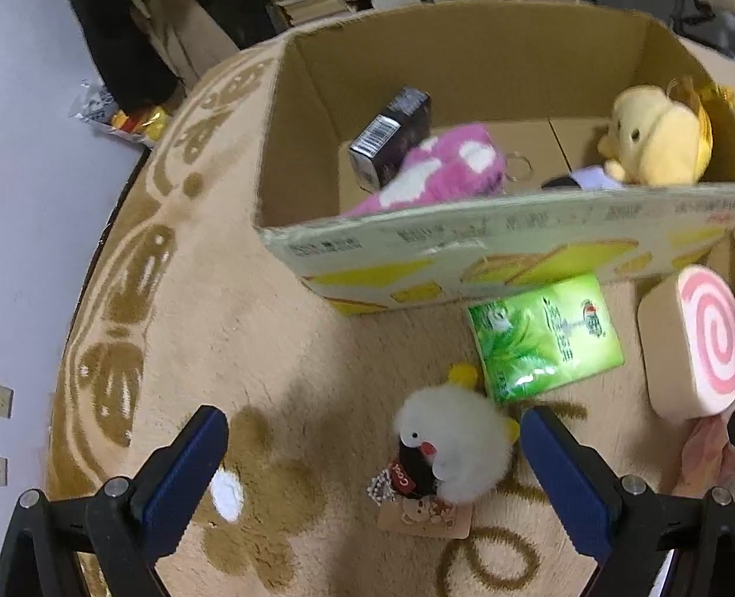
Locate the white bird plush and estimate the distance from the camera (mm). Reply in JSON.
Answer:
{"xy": [452, 444], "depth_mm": 151}

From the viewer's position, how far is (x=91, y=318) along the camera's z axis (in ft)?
1.00

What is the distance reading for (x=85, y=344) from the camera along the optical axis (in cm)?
28.2

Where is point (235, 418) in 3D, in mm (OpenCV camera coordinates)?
(-87, 78, 217)

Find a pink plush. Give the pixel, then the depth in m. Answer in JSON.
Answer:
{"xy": [438, 170], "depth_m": 0.184}

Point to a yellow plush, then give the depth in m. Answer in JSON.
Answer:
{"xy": [656, 137], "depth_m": 0.119}

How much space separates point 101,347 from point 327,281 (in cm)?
26.5

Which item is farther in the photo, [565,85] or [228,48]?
[228,48]

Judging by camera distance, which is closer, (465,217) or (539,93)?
(465,217)

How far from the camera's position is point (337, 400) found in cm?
20.8

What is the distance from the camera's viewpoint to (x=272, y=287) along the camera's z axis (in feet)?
0.81

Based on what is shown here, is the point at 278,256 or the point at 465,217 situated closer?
the point at 465,217

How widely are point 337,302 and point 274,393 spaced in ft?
0.24

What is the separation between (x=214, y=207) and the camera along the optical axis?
28.9cm

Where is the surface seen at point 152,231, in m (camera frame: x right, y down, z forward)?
(-0.208, -0.066, 0.302)

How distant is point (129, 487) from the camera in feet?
0.20

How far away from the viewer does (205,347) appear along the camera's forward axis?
242 mm

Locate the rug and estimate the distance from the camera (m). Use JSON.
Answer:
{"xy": [262, 334], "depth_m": 0.235}

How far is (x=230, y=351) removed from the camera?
23.6 cm

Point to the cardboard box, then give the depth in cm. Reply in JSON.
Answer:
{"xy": [497, 240], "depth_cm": 13.3}

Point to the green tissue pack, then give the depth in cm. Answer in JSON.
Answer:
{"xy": [546, 343], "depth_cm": 16.2}

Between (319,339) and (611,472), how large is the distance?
18.3 cm

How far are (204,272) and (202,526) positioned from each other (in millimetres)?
190
